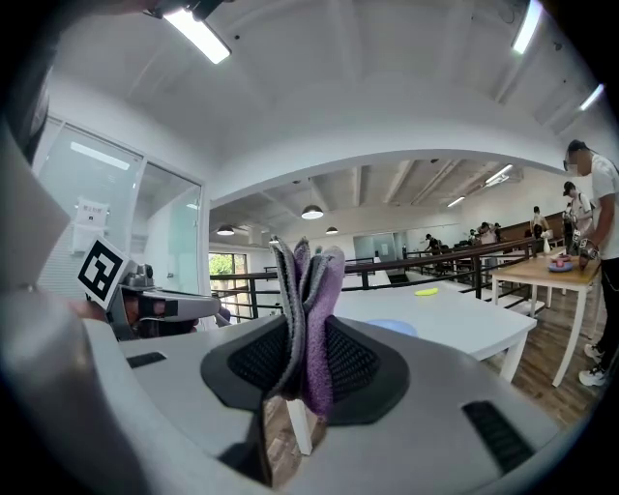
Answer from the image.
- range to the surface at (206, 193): 1.95 m
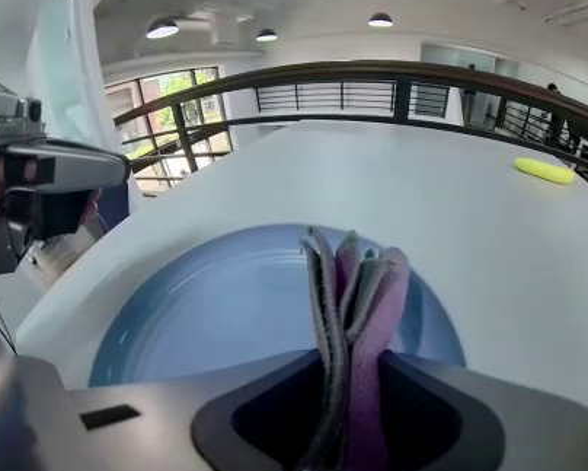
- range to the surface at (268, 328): 0.17 m
